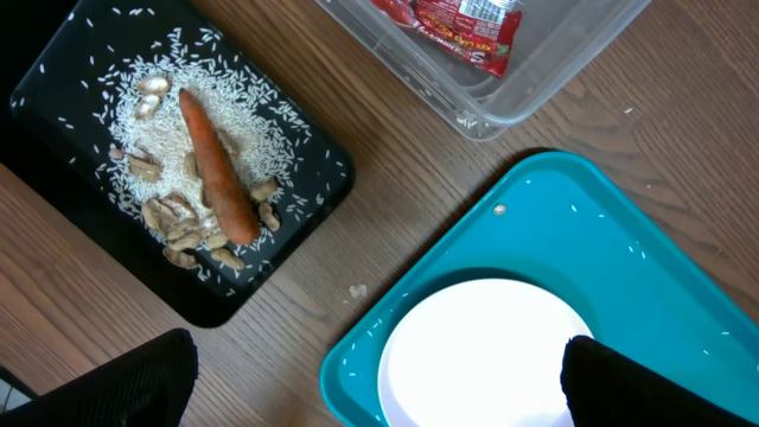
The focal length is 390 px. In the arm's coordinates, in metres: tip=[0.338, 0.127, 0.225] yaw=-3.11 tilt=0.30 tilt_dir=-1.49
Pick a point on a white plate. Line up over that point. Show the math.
White plate: pixel (472, 355)
Where the gripper would land: (384, 212)
Error right in the image ≈ 0.078 m
Error up in the image ≈ -0.123 m
Image right, in the arm's axes = (cos(yaw), sin(yaw)) = (cos(-3.11), sin(-3.11)) = (-1.000, -0.032)
Image up, in the arm's axes = (-sin(yaw), cos(yaw)) = (0.032, -1.000)
Move = error right · image right + error up · image up = 0.078 · (-1.000, -0.032) + (-0.123) · (0.032, -1.000) = (-0.082, 0.121) m
Target = tip + move = (0.338, 0.127) + (-0.082, 0.121) = (0.256, 0.248) m
Distance to move = √((-0.082)² + 0.121²) = 0.146 m
Lined up before the move (within 0.02 m)? 0.146 ≥ 0.02, so no
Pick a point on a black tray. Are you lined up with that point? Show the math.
Black tray: pixel (40, 146)
Where the gripper would land: (384, 212)
Error right in the image ≈ -0.290 m
Error up in the image ≈ 0.052 m
Image right, in the arm's axes = (cos(yaw), sin(yaw)) = (cos(-3.11), sin(-3.11)) = (-1.000, -0.032)
Image up, in the arm's axes = (-sin(yaw), cos(yaw)) = (0.032, -1.000)
Move = error right · image right + error up · image up = -0.290 · (-1.000, -0.032) + 0.052 · (0.032, -1.000) = (0.292, -0.043) m
Target = tip + move = (0.338, 0.127) + (0.292, -0.043) = (0.630, 0.084) m
Distance to move = √(0.292² + (-0.043)²) = 0.295 m
Lined up (within 0.02 m)? 0.295 ≥ 0.02, so no
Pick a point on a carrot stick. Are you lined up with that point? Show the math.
Carrot stick: pixel (225, 190)
Where the gripper would land: (384, 212)
Error right in the image ≈ -0.123 m
Error up in the image ≈ 0.019 m
Image right, in the arm's axes = (cos(yaw), sin(yaw)) = (cos(-3.11), sin(-3.11)) = (-1.000, -0.032)
Image up, in the arm's axes = (-sin(yaw), cos(yaw)) = (0.032, -1.000)
Move = error right · image right + error up · image up = -0.123 · (-1.000, -0.032) + 0.019 · (0.032, -1.000) = (0.124, -0.015) m
Target = tip + move = (0.338, 0.127) + (0.124, -0.015) = (0.462, 0.112) m
Distance to move = √(0.124² + (-0.015)²) = 0.125 m
Lined up (within 0.02 m)? 0.125 ≥ 0.02, so no
